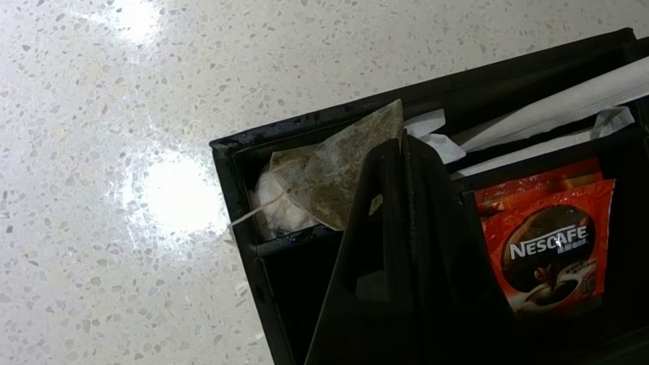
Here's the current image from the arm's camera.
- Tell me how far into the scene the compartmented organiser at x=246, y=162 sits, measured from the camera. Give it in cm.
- The compartmented organiser at x=246, y=162 sits about 15.5cm away.
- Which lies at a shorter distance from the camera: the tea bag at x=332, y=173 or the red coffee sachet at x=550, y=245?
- The tea bag is closer to the camera.
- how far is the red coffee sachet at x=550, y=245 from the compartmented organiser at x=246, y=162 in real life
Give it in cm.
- About 13.1cm.
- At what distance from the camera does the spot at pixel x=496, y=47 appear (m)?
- It's roughly 0.263m from the lens.
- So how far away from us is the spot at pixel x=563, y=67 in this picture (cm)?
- 16.7cm, roughly.
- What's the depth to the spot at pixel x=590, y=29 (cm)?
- The camera is 26.5cm from the spot at pixel x=590, y=29.
